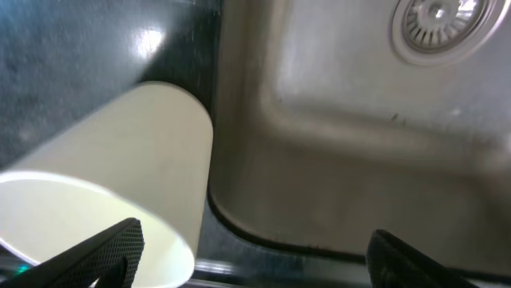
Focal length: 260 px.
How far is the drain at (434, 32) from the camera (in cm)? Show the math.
Real size ≈ 11.0 cm
Edges: (392, 32), (493, 32)
Size in the image = 493 - 392 = 101 px
Depth = focal length × real size / size in the image = 260 × 11.0 / 101 = 28.3 cm
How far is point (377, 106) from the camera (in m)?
0.349
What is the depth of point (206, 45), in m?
0.135
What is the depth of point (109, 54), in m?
0.139
